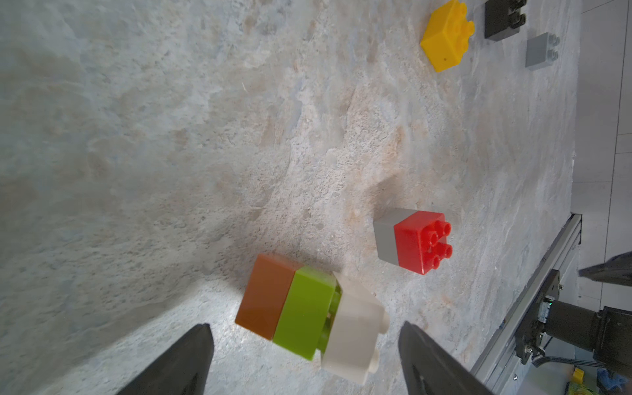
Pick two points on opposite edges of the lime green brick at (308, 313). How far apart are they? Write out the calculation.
True size ≈ 1.9 cm
Endpoints: (283, 305), (326, 319)
Size in the image = √((326 − 283)² + (319 − 305)²) = 45 px
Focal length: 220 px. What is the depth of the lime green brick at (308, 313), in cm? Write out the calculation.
Depth = focal length × true size / size in the image = 220 × 1.9 / 45 = 9.3 cm
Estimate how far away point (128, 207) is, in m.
0.091
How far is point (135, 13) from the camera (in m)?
0.086
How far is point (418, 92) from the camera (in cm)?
18.1
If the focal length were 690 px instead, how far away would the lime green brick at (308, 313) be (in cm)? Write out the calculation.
Depth = focal length × true size / size in the image = 690 × 1.9 / 45 = 29.1 cm
